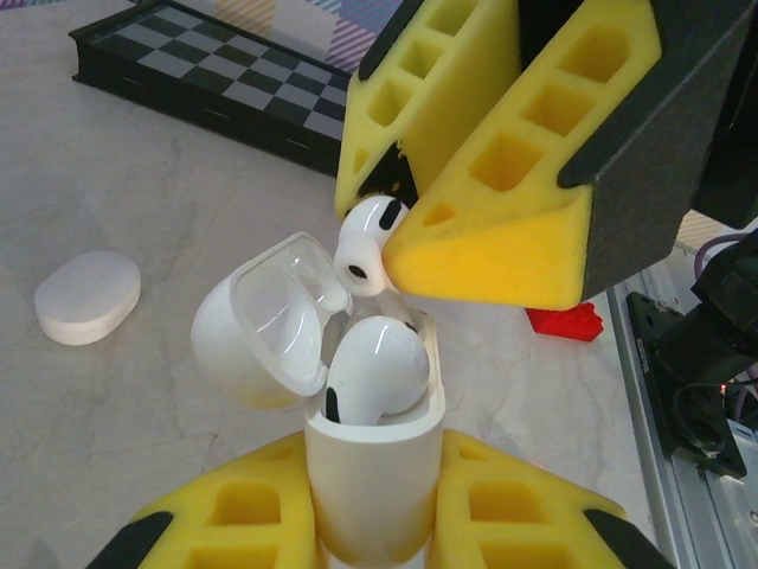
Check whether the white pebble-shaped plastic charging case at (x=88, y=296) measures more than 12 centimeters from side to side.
no
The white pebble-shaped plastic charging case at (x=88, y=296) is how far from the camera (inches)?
It's roughly 9.9 inches from the lens.
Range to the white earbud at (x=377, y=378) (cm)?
6.5 centimeters, roughly.
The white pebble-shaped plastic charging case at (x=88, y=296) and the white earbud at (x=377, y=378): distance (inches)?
My estimate is 9.6 inches.
